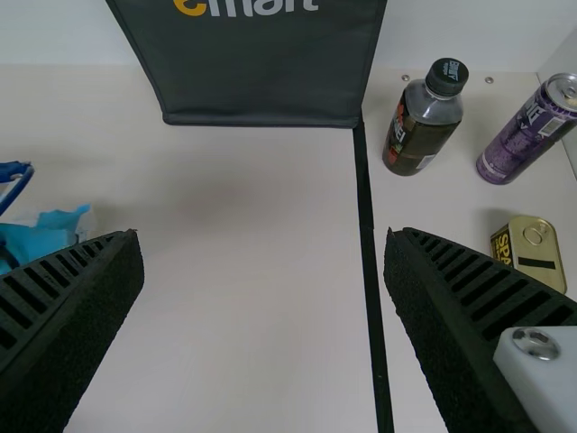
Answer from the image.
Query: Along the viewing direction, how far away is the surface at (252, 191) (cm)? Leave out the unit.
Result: 49.6
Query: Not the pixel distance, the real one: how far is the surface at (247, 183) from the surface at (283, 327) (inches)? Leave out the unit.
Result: 8.0
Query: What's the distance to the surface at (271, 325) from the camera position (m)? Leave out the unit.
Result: 0.421
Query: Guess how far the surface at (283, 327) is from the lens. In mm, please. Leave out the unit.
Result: 421
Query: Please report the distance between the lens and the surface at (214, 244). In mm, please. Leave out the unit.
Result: 463
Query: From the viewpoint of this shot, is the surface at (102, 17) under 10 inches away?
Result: No.
